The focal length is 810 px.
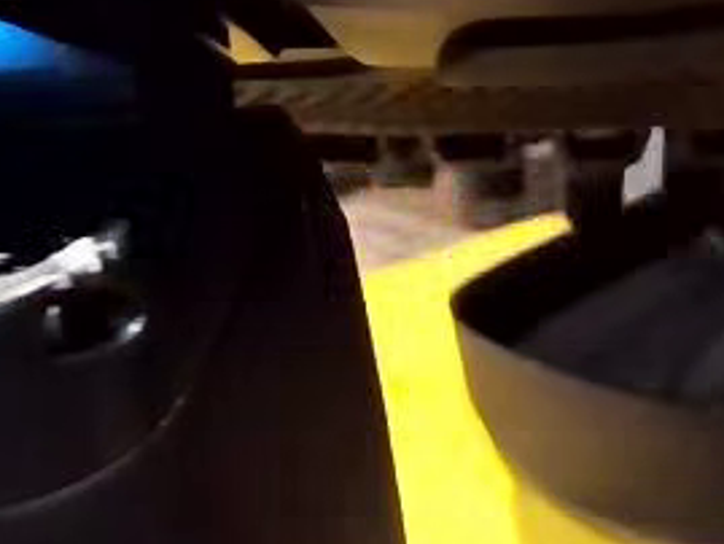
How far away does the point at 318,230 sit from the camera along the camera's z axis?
7.2 centimetres

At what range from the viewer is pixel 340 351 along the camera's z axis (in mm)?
73

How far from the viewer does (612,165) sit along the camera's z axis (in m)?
0.094

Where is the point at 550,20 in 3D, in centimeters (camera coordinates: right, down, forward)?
(1.5, -2.0, 6.2)

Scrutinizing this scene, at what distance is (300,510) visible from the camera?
0.066 meters

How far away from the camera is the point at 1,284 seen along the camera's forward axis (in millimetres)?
54

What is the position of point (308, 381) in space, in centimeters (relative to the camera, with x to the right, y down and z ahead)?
(-0.4, 0.9, 6.8)

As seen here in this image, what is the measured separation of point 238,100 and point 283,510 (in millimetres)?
36

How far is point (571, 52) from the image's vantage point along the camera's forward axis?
6.5cm

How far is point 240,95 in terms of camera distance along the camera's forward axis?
7.5 cm

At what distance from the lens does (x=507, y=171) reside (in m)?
0.118

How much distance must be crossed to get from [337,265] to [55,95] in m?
0.027

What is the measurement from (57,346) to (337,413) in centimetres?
2.6

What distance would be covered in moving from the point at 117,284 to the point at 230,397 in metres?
0.012

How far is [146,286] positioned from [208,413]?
0.033 ft

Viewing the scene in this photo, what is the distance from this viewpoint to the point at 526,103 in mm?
78

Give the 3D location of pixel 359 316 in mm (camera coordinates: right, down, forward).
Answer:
(0, 4, 78)
